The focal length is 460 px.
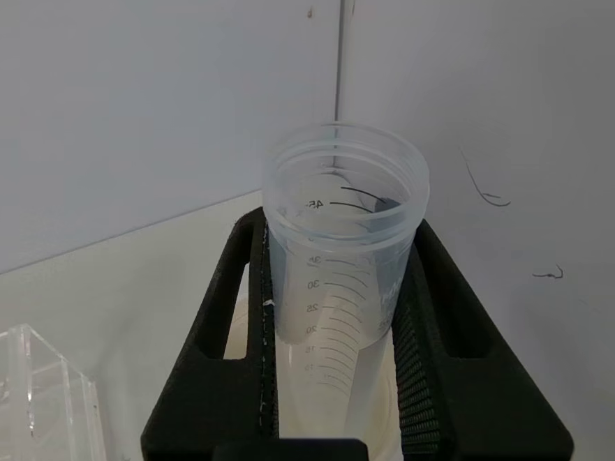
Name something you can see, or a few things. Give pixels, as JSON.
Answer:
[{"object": "empty clear graduated test tube", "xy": [343, 261]}]

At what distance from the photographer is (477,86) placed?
17.8 cm

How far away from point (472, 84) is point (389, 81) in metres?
0.063

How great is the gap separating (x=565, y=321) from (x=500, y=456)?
10.3 cm

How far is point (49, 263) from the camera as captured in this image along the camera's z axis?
0.962 feet

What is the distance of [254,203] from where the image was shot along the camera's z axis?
1.066ft

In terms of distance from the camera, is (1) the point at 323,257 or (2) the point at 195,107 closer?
(1) the point at 323,257

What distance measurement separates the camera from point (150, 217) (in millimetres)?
307

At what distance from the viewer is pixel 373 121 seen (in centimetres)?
26.5

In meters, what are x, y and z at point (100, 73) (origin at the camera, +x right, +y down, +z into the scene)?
(-0.104, -0.078, 0.224)

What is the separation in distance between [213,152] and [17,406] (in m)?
0.175

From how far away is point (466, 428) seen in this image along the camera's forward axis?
9.4 centimetres

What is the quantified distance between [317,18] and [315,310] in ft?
0.594

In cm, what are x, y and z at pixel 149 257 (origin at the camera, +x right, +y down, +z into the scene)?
(-10.5, 1.8, 29.6)

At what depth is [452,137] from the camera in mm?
202

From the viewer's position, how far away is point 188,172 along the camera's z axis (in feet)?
0.960

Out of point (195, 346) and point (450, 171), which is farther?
point (450, 171)

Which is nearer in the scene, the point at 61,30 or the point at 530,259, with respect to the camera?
the point at 530,259
